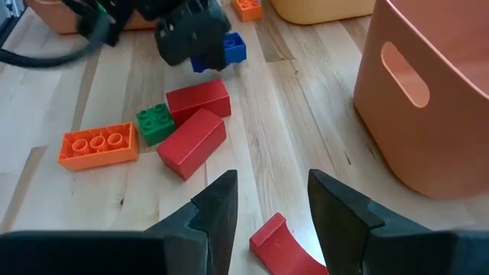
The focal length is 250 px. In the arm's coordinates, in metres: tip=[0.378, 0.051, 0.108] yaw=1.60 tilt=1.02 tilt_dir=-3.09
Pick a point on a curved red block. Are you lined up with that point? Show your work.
Curved red block: pixel (276, 247)
Going straight down, the gripper lands at: (265, 236)
Error right in the image ≈ 0.008 m
Error up in the image ≈ -0.003 m
Image right, in the arm's axes = (cos(yaw), sin(yaw)) = (cos(1.60), sin(1.60)) = (-0.029, 1.000)
Image up, in the arm's axes = (-sin(yaw), cos(yaw)) = (-1.000, -0.029)
Move = error right * image right + error up * image up = 0.008 * (-0.029, 1.000) + (-0.003) * (-1.000, -0.029) = (0.003, 0.008) m
Goal = tip + move = (0.378, 0.051) + (0.003, 0.008) = (0.381, 0.059) m
Distance to move = sqrt(0.003^2 + 0.008^2) = 0.009 m
Lined up (within 0.02 m)? 0.009 < 0.02, so yes
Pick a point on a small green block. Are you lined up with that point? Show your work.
Small green block: pixel (157, 123)
Going straight down, the gripper lands at: (265, 236)
Error right in the image ≈ -0.104 m
Error up in the image ≈ 0.111 m
Image right, in the arm's axes = (cos(yaw), sin(yaw)) = (cos(1.60), sin(1.60)) = (-0.029, 1.000)
Image up, in the arm's axes = (-sin(yaw), cos(yaw)) = (-1.000, -0.029)
Move = error right * image right + error up * image up = -0.104 * (-0.029, 1.000) + 0.111 * (-1.000, -0.029) = (-0.108, -0.107) m
Goal = tip + move = (0.378, 0.051) + (-0.108, -0.107) = (0.270, -0.056) m
Distance to move = sqrt((-0.108)^2 + (-0.107)^2) = 0.152 m
Lined up (within 0.02 m)? 0.152 >= 0.02, so no
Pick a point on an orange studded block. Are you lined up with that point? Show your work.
Orange studded block: pixel (101, 146)
Going straight down, the gripper lands at: (265, 236)
Error right in the image ≈ -0.147 m
Error up in the image ≈ 0.080 m
Image right, in the arm's axes = (cos(yaw), sin(yaw)) = (cos(1.60), sin(1.60)) = (-0.029, 1.000)
Image up, in the arm's axes = (-sin(yaw), cos(yaw)) = (-1.000, -0.029)
Move = error right * image right + error up * image up = -0.147 * (-0.029, 1.000) + 0.080 * (-1.000, -0.029) = (-0.076, -0.149) m
Goal = tip + move = (0.378, 0.051) + (-0.076, -0.149) = (0.302, -0.098) m
Distance to move = sqrt((-0.076)^2 + (-0.149)^2) = 0.167 m
Lined up (within 0.02 m)? 0.167 >= 0.02, so no
